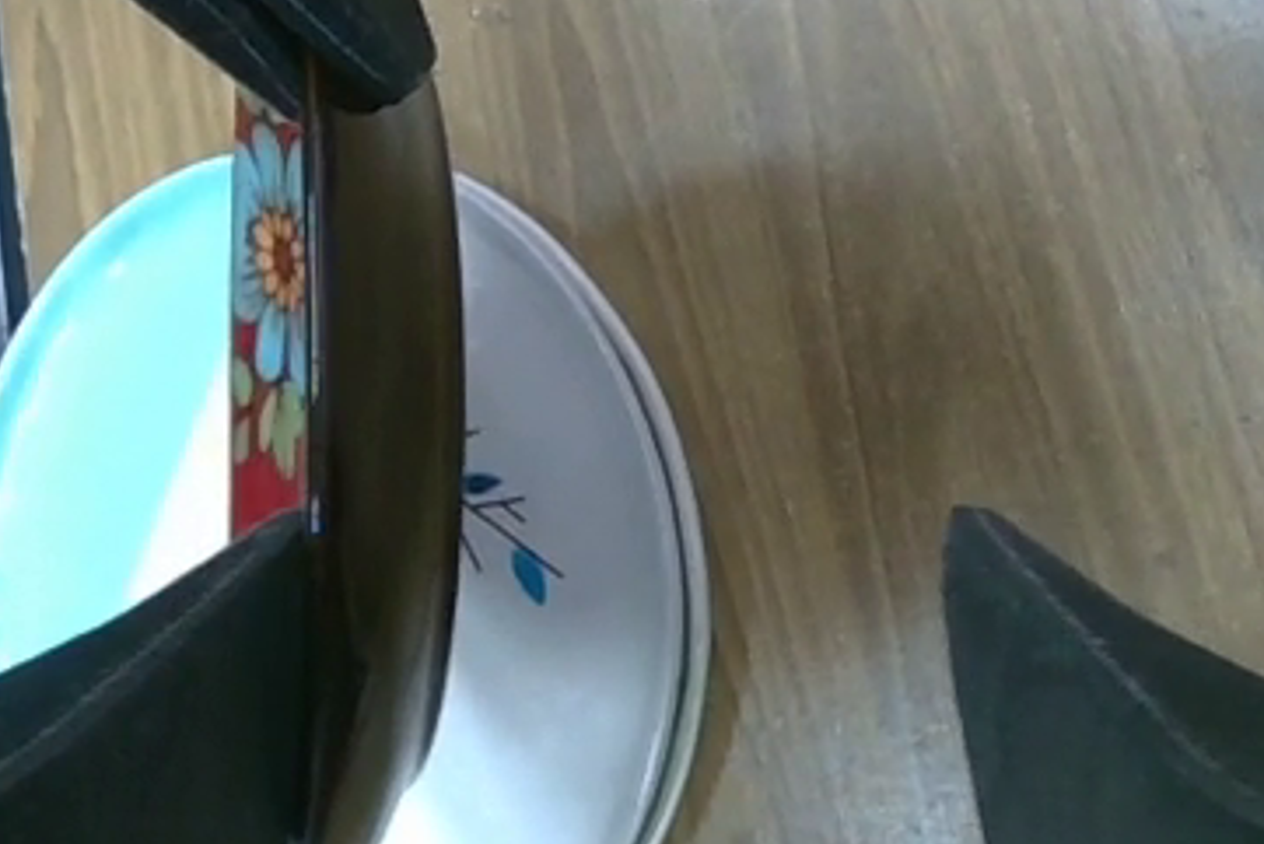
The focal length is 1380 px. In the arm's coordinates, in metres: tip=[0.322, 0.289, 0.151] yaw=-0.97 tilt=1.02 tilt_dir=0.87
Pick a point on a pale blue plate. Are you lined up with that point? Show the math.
Pale blue plate: pixel (103, 397)
Spot straight below the gripper: (936, 518)
Error right in the picture: about -0.209 m
Error up in the picture: about 0.032 m
Picture right, in the arm's axes = (cos(yaw), sin(yaw)) = (cos(-0.97), sin(-0.97)) = (0.565, -0.825)
Picture up, in the arm's axes = (-sin(yaw), cos(yaw)) = (0.825, 0.565)
Move = error right * picture right + error up * picture up = -0.209 * (0.565, -0.825) + 0.032 * (0.825, 0.565) = (-0.092, 0.191) m
Goal = tip + move = (0.322, 0.289) + (-0.092, 0.191) = (0.230, 0.480) m
Distance to move = sqrt((-0.092)^2 + 0.191^2) = 0.212 m
Lined up (within 0.02 m)? 0.212 >= 0.02, so no
